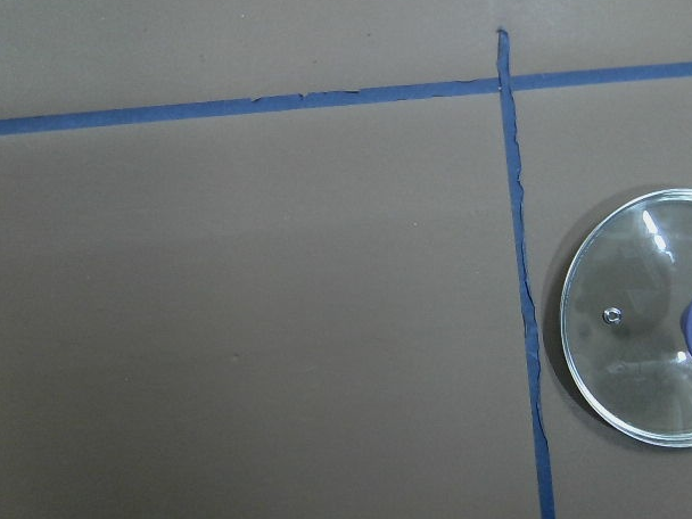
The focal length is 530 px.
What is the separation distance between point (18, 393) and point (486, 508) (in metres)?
0.31

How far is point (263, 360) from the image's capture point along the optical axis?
0.34m

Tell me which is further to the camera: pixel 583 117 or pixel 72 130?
pixel 583 117

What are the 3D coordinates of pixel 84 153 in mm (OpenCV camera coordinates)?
(-164, -67, 333)

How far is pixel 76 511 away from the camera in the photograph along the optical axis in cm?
32.9

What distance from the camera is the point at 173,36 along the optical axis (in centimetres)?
33.8

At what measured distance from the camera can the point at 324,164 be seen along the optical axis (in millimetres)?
344

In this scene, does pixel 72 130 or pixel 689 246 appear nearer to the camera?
pixel 72 130

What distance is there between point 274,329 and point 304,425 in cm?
6.5

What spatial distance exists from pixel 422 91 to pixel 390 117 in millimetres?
27

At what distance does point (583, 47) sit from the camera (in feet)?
1.17

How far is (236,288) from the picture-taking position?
1.112 feet

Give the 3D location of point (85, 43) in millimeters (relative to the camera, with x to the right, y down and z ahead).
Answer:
(-164, -136, 334)

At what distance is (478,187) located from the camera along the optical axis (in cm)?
35.1

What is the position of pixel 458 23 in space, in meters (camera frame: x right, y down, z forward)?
(0.074, -0.156, 0.352)

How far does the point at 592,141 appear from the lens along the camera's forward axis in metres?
0.36

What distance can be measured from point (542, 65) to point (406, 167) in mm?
115

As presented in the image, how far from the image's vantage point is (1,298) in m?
0.33

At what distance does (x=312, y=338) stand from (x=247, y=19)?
20.9cm

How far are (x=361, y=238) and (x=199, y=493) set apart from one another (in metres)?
0.19

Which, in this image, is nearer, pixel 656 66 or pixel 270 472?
pixel 270 472
